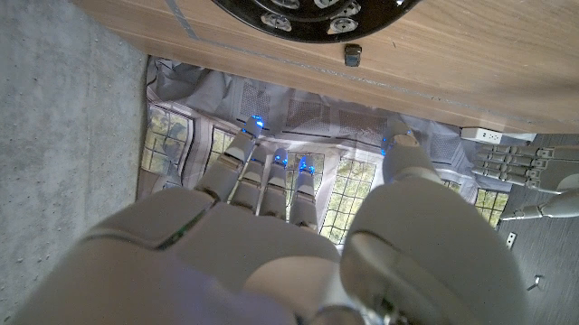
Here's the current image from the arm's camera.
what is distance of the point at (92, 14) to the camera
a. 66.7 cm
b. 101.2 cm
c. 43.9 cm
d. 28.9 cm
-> c.
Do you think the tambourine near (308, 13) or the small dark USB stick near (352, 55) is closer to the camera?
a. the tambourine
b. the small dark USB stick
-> a.
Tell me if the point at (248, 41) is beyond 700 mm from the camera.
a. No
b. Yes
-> a.
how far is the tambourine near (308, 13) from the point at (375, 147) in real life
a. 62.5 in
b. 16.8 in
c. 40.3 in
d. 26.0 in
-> d.
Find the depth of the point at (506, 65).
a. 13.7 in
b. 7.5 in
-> a.
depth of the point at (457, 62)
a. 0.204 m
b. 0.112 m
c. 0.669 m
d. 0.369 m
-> d.
